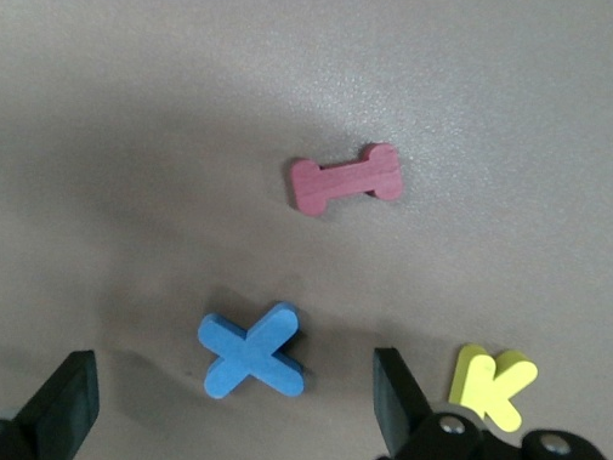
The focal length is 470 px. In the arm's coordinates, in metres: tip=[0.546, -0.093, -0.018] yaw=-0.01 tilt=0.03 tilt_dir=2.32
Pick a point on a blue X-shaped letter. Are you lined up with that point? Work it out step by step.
Blue X-shaped letter: at (247, 353)
Where the gripper would land: (236, 356)
Gap right in the image ~ 0.004 m
Gap up in the image ~ 0.010 m
Image right, in the arm's axes = (cos(yaw), sin(yaw)) = (cos(-0.01), sin(-0.01)) = (1.000, -0.010)
Image up, in the arm's axes = (-sin(yaw), cos(yaw)) = (0.010, 1.000)
Move = gap right * image right + gap up * image up = 0.004 * (1.000, -0.010) + 0.010 * (0.010, 1.000) = (0.004, 0.010) m
Target = tip + move = (0.546, -0.093) + (0.004, 0.010) = (0.550, -0.083) m
Length of the move = sqrt(0.004**2 + 0.010**2) = 0.011 m
Lined up (within 0.02 m)? 0.011 < 0.02, so yes
